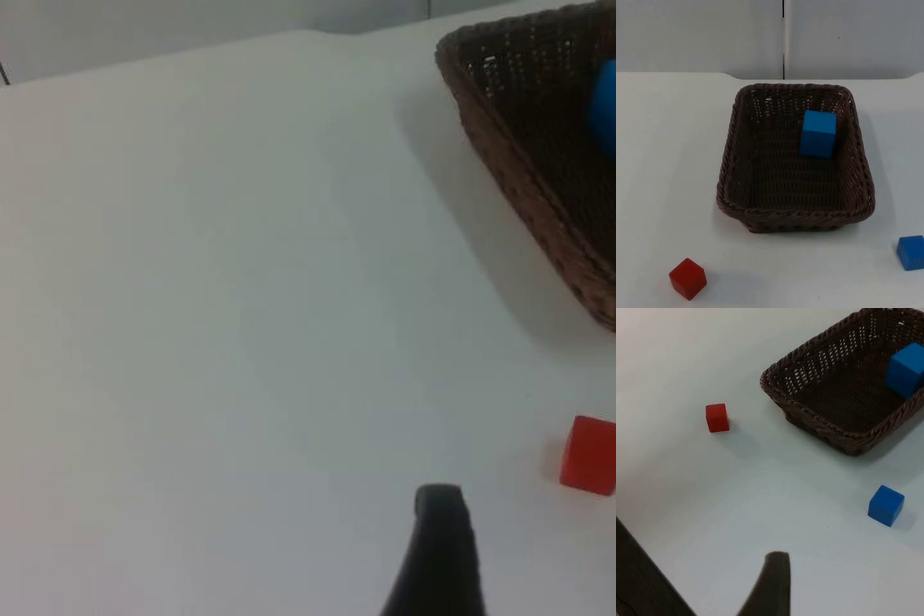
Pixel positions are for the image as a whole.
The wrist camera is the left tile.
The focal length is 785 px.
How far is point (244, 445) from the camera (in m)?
0.472
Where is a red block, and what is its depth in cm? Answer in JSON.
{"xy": [594, 456], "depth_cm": 43.2}
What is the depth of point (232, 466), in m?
0.463
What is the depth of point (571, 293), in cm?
54.3
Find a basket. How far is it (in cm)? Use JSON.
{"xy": [543, 193], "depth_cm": 50.6}
